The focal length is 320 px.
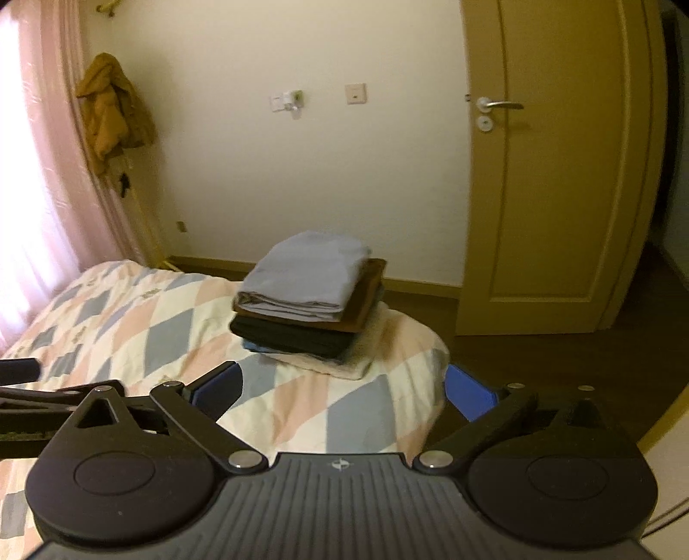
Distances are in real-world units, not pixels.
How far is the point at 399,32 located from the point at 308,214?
1.041 m

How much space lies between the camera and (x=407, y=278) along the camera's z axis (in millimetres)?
1722

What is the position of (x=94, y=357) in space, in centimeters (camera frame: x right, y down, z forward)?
(-69.9, 19.0, 69.6)

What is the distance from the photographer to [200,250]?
7.129 feet

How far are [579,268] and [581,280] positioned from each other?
6.4cm

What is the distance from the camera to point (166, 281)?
3.038 feet

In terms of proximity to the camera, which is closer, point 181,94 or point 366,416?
point 366,416

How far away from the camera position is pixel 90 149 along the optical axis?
1324mm

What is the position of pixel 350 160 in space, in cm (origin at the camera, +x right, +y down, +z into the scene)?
(4.0, -61.2, 143.1)

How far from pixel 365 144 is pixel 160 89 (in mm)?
1335

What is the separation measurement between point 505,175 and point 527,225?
0.719ft

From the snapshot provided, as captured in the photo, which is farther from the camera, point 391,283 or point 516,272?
point 391,283

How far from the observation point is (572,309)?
3.865ft

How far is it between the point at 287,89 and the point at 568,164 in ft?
4.119

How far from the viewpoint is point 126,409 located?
65 mm

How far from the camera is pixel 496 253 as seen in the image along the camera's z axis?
1.141 metres

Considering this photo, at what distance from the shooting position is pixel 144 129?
59.17 inches

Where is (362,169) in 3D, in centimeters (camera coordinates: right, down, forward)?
(9.6, -57.0, 143.8)

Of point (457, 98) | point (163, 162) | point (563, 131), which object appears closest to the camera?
point (563, 131)

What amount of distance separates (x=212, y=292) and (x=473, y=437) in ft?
2.910

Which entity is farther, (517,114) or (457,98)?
(457,98)

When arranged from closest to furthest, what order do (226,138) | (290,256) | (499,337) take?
(290,256), (499,337), (226,138)

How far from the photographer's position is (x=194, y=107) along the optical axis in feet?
4.840
